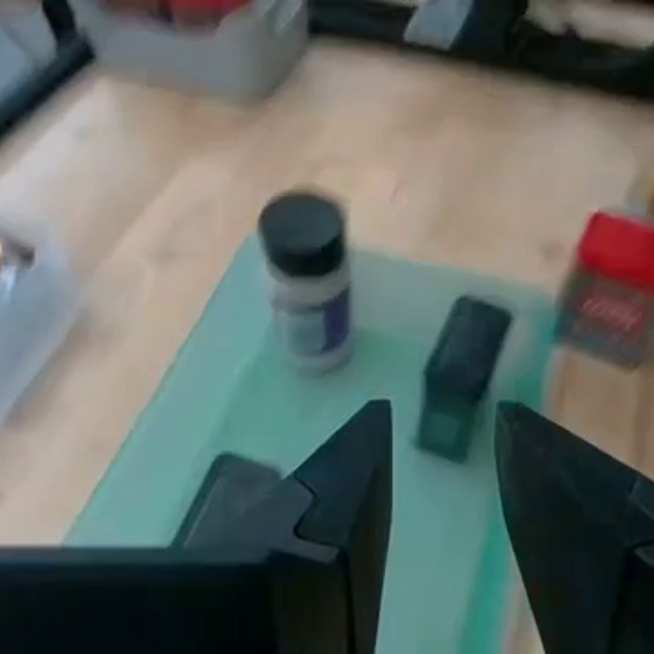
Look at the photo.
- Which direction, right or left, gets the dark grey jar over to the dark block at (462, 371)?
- right
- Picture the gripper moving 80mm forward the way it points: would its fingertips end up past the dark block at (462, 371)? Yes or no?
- no
